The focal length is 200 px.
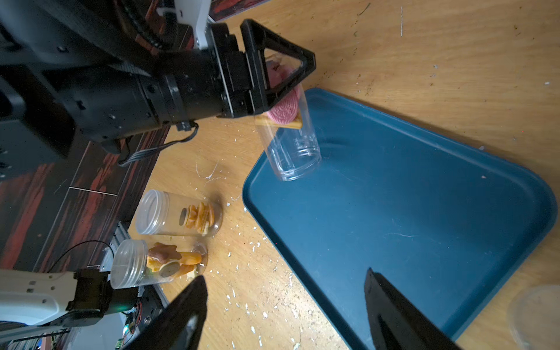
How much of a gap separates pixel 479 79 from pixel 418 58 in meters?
0.072

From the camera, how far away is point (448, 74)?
0.226m

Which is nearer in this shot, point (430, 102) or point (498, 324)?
point (498, 324)

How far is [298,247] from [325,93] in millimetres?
223

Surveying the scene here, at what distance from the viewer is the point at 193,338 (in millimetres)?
84

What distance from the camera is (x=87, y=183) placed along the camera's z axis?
59.1 cm

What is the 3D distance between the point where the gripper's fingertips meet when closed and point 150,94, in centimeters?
16.3

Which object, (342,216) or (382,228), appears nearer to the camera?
(382,228)

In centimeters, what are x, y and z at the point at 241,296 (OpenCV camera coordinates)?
(-6.5, 17.9, 30.5)

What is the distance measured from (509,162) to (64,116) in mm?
365

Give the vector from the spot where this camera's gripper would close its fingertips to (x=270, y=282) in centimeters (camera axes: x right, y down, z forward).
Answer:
(-1.9, 9.7, 18.8)

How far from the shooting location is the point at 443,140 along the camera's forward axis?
0.670 ft

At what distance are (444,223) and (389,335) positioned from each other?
16.2 cm

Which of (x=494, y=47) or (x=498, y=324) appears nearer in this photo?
(x=498, y=324)

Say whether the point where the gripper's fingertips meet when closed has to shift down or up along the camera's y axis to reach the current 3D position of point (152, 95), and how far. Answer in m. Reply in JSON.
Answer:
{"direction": "up", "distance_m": 0.108}

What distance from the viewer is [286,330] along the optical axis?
25.2 centimetres

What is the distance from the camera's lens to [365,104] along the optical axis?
0.275 meters

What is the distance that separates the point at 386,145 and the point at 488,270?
5.56 inches

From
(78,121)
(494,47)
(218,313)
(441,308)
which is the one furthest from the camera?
(218,313)

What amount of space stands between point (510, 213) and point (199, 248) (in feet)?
1.437

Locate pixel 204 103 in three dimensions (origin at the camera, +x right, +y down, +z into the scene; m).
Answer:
(-0.070, -0.058, 0.174)

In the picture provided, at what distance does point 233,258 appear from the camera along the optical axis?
0.338 meters

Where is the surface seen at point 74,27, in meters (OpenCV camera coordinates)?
(-0.123, -0.080, 0.115)

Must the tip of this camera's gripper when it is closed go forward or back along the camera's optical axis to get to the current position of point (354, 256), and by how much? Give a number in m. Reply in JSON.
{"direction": "forward", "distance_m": 0.132}

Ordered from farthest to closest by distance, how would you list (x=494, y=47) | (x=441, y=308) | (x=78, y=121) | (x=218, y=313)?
(x=218, y=313) → (x=494, y=47) → (x=441, y=308) → (x=78, y=121)

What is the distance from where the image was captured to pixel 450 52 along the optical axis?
0.232 meters

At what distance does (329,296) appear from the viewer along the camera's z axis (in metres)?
0.231
